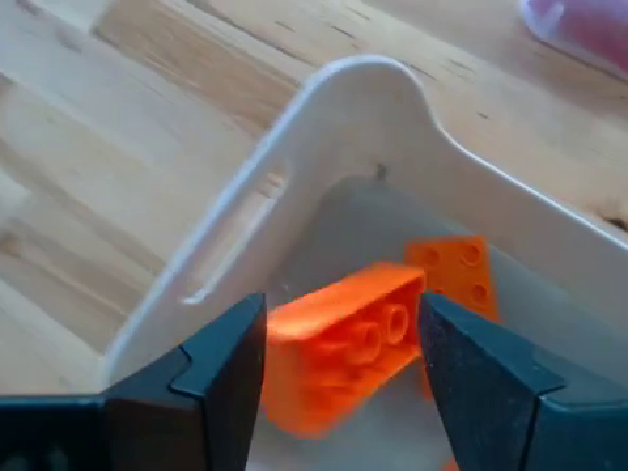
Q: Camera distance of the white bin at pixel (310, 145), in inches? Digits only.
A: 6.0
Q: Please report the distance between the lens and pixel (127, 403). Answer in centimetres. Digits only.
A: 4.0
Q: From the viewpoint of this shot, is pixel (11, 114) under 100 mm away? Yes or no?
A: no
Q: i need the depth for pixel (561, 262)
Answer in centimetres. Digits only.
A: 17.2
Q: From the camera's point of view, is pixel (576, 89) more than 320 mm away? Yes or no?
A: no
